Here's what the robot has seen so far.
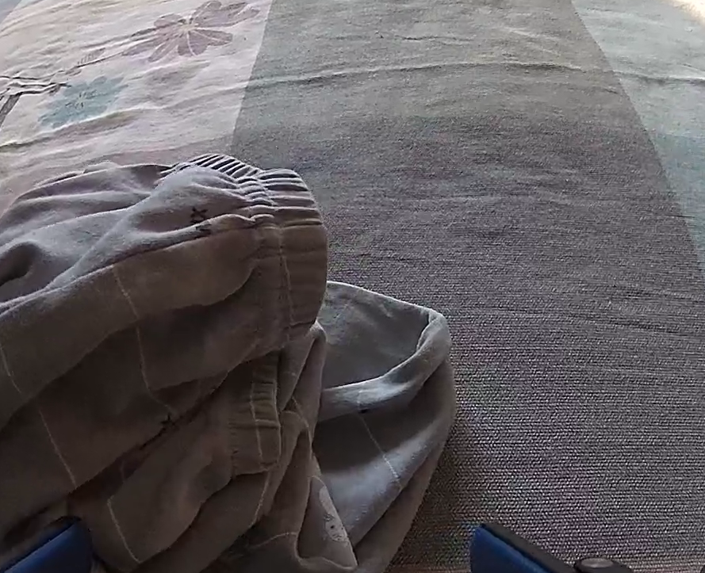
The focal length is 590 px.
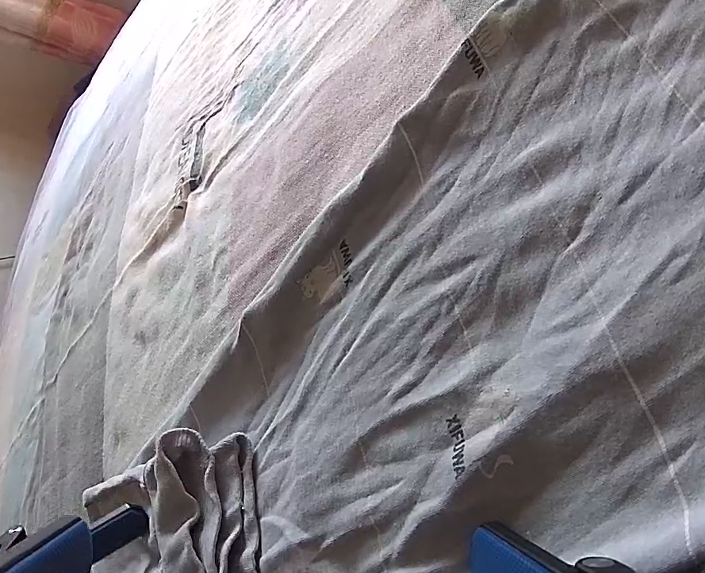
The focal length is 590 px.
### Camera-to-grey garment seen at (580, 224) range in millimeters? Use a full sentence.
The image puts the grey garment seen at (580, 224) at a depth of 150 mm.

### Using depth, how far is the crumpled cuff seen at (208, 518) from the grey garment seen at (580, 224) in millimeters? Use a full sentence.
A straight line from the crumpled cuff seen at (208, 518) to the grey garment seen at (580, 224) would be 175 mm long.

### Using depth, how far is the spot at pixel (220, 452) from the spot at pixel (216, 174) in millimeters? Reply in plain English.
Straight-line distance, the spot at pixel (220, 452) to the spot at pixel (216, 174): 216 mm.

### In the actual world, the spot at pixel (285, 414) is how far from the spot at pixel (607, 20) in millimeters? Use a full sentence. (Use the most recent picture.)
Between the spot at pixel (285, 414) and the spot at pixel (607, 20), the distance is 180 mm.

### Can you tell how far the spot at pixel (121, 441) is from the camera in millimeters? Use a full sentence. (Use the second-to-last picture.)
In camera coordinates, the spot at pixel (121, 441) has a depth of 129 mm.

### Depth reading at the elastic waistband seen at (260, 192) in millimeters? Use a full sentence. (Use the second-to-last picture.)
The elastic waistband seen at (260, 192) has a depth from the camera of 151 mm.

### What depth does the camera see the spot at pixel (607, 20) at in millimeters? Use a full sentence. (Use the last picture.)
The camera sees the spot at pixel (607, 20) at a depth of 160 mm.

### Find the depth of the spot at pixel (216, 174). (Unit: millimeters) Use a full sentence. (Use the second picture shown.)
Relative to the camera, the spot at pixel (216, 174) sits at a depth of 388 mm.

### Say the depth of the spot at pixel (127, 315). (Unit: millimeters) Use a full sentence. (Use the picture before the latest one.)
The distance between the lens and the spot at pixel (127, 315) is 125 mm.

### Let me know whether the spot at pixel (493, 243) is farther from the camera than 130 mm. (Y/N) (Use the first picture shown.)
Y

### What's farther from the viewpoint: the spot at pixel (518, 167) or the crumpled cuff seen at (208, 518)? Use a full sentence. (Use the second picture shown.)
Comparing how far the spot at pixel (518, 167) and the crumpled cuff seen at (208, 518) are from the camera, the farther is the crumpled cuff seen at (208, 518).

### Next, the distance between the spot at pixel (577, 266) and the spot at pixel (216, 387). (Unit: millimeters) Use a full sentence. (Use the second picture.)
Between the spot at pixel (577, 266) and the spot at pixel (216, 387), the distance is 171 mm.

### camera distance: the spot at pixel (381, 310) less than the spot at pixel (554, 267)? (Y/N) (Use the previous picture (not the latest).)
Y

